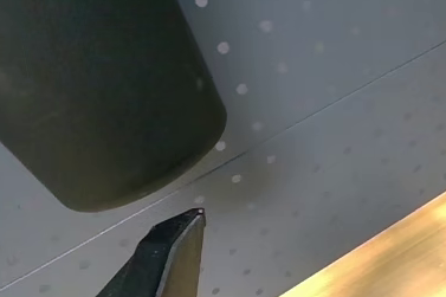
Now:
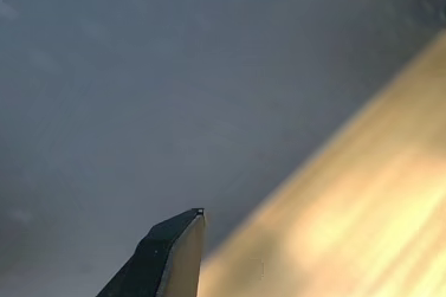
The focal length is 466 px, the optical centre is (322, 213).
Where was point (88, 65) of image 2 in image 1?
[347, 55]
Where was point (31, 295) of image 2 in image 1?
[262, 222]
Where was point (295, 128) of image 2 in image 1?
out of view
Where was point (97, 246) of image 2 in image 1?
[313, 197]
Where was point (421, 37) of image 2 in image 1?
out of view
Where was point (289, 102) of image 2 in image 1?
out of view
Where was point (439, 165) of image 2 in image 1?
out of view
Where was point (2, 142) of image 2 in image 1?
[282, 102]
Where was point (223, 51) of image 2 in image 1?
[441, 58]
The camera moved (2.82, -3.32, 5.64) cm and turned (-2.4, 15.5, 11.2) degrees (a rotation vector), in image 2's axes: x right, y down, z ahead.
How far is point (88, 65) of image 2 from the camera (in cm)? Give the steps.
Match in image 1: (347, 55)
Lens distortion: small
Corrected for the turn = (347, 55) rotated by (2.4, -15.5, -11.2) degrees = (184, 38)
Disparity in x = 184 − 88 = 96 px
Pixels from centre = 184 − 322 = -138 px
Depth = (focal length × move right − pixels from centre × move ahead) / disparity = (466 × 2.82 − (-138) × 5.64) / 96 = (1314.12 − (-778.32)) / 96 = 2092.44 / 96 = 21.8 cm
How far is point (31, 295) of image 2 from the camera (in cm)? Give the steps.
Match in image 1: (262, 222)
Lens distortion: small
Corrected for the turn = (262, 222) rotated by (2.4, -15.5, -11.2) degrees = (128, 228)
Disparity in x = 128 − 31 = 97 px
Pixels from centre = 128 − 322 = -194 px
Depth = (focal length × move right − pixels from centre × move ahead) / disparity = (466 × 2.82 − (-194) × 5.64) / 97 = (1314.12 − (-1094.16)) / 97 = 2408.28 / 97 = 24.8 cm
